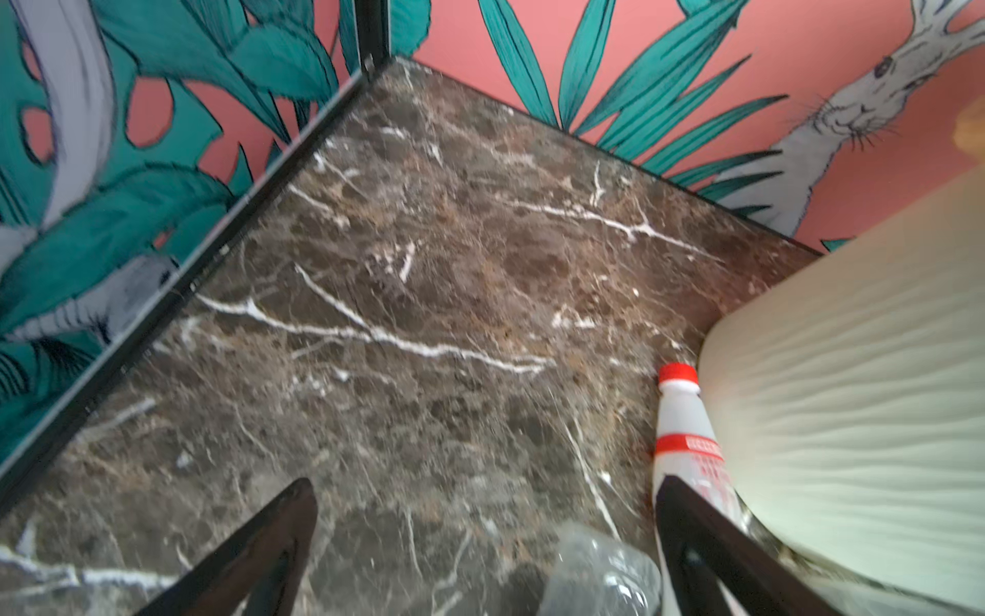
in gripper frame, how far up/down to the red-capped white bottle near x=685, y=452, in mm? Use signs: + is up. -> -122
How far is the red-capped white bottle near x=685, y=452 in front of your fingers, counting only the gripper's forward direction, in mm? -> 118
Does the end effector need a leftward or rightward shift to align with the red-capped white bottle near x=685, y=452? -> right
